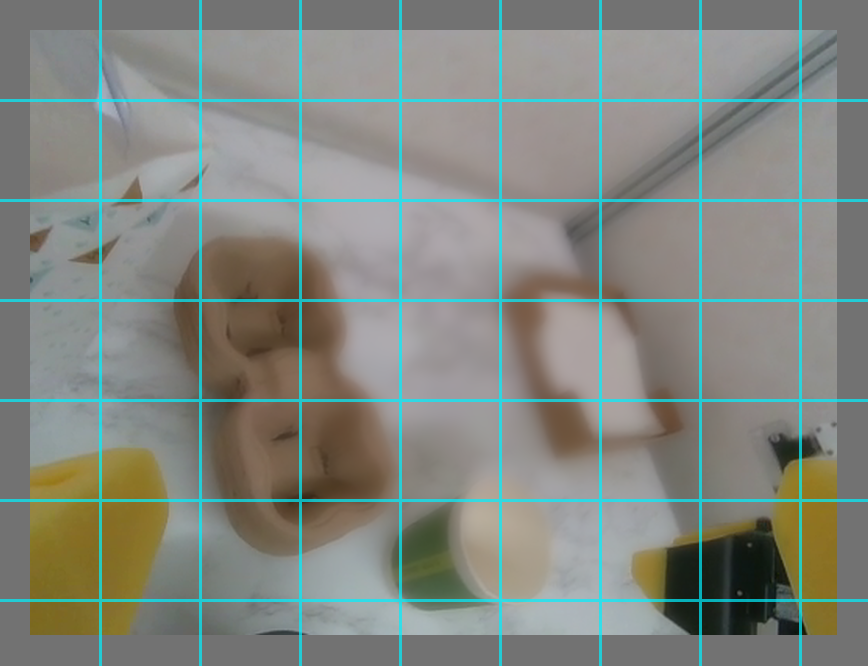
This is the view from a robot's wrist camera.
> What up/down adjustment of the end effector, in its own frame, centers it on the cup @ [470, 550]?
It's 11.1 inches down.
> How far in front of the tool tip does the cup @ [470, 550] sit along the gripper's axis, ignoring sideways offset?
8.1 inches in the pointing direction.
